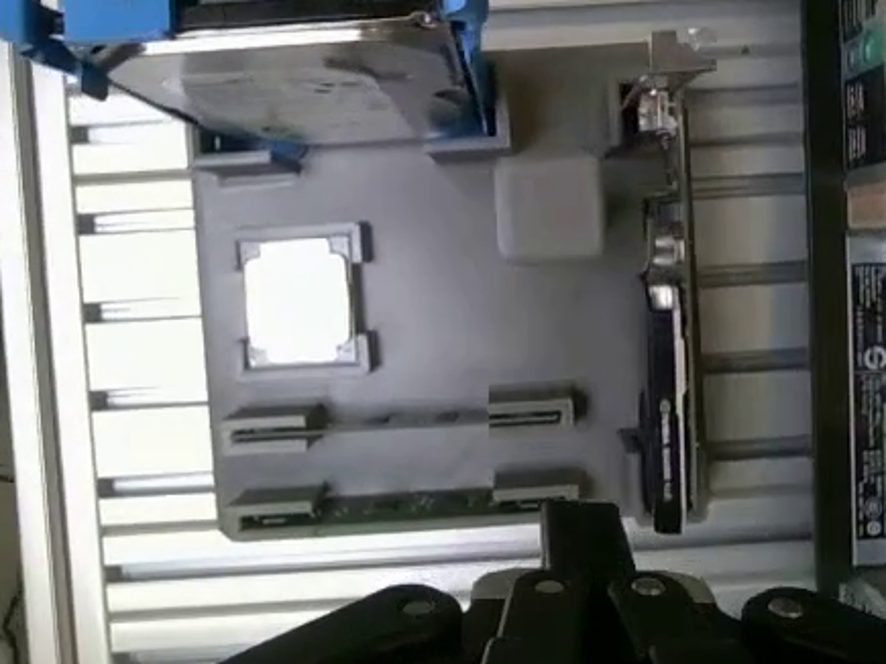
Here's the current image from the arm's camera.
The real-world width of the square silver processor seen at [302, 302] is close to 4.6 cm.
